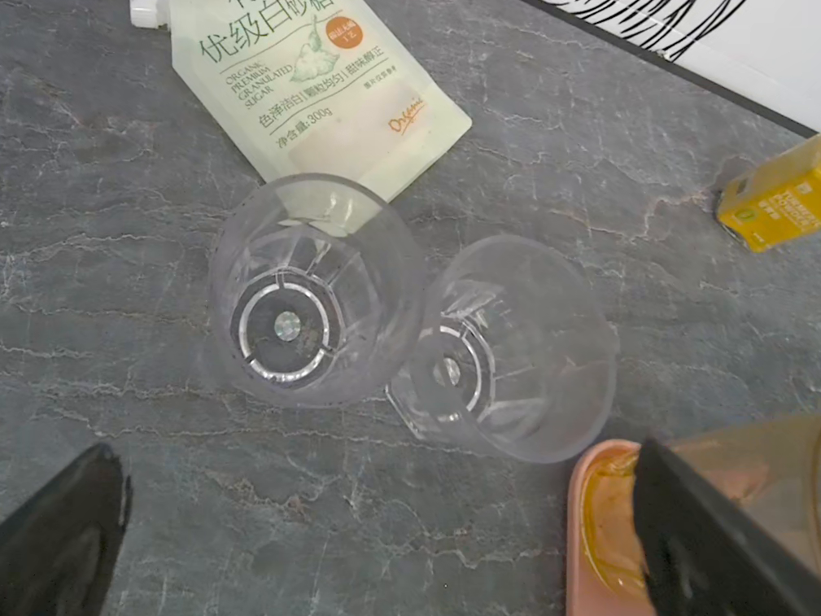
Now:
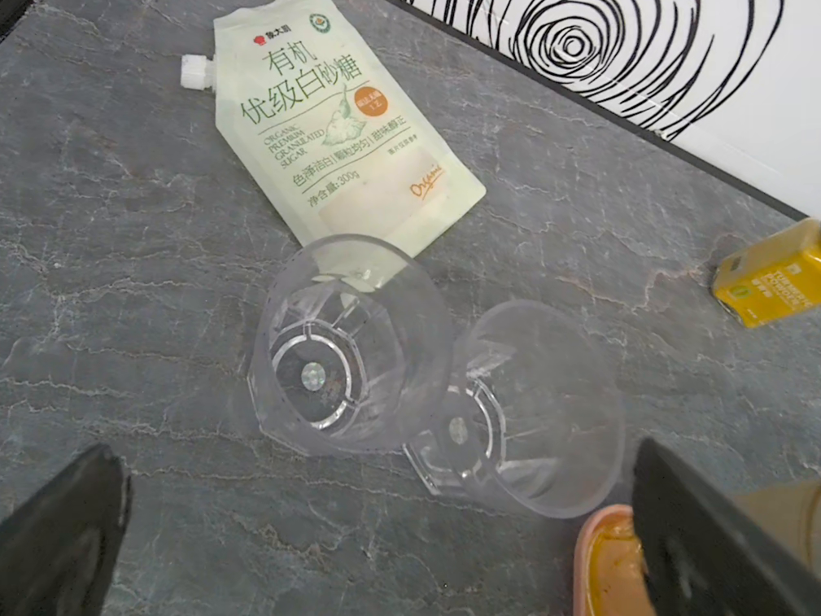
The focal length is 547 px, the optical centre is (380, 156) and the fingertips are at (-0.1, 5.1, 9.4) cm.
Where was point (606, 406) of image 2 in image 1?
[602, 340]
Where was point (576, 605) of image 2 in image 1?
[570, 540]
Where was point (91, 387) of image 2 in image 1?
[47, 349]
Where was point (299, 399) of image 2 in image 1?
[273, 350]
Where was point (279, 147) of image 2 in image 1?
[242, 86]
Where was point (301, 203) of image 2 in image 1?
[269, 145]
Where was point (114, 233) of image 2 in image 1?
[65, 186]
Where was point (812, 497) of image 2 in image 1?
[820, 429]
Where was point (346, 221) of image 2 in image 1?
[318, 162]
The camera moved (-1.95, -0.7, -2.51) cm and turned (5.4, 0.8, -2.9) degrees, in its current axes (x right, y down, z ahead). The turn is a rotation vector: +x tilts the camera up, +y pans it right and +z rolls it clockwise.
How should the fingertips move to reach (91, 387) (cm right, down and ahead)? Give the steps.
In image 1: (47, 349)
Lens distortion: small
Corrected for the turn = (47, 349) rotated by (-5.4, -0.8, 2.9) degrees = (12, 393)
Disparity in x = 12 - 91 = -79 px
Pixels from centre = 12 - 380 = -368 px
Depth = (focal length * move right - pixels from centre * move ahead) / disparity = (547 * (-1.95) - (-368) * (-2.51)) / (-79) = (-1066.65 - 923.68) / (-79) = -1990.33 / (-79) = 25.2 cm
Right of the camera ~ -13.3 cm
Down from the camera ~ 9.9 cm
Offset = (right, down, depth) - fingertips = (-13.3, 9.9, 25.2) - (-0.1, 5.1, 9.4) = (-13.2, 4.8, 15.8) cm
Is that point where the fingertips would close? no
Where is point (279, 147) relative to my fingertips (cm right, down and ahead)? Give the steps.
In image 1: (242, 86)
Lens distortion: small
Corrected for the turn = (242, 86) rotated by (-5.4, -0.8, 2.9) degrees = (237, 131)
Disparity in x = 237 - 279 = -42 px
Pixels from centre = 237 - 380 = -143 px
Depth = (focal length * move right - pixels from centre * move ahead) / disparity = (547 * (-1.95) - (-143) * (-2.51)) / (-42) = (-1066.65 - 358.93) / (-42) = -1425.58 / (-42) = 33.9 cm
Right of the camera = (x - centre x) * depth / focal length = (279 - 380) * 33.9 / 547 = -6.3 cm
Down from the camera = (y - centre y) * depth / focal length = (147 - 156) * 33.9 / 547 = -0.6 cm
Offset = (right, down, depth) - fingertips = (-6.3, -0.6, 33.9) - (-0.1, 5.1, 9.4) = (-6.2, -5.7, 24.5) cm
Is that point where the fingertips would close? no
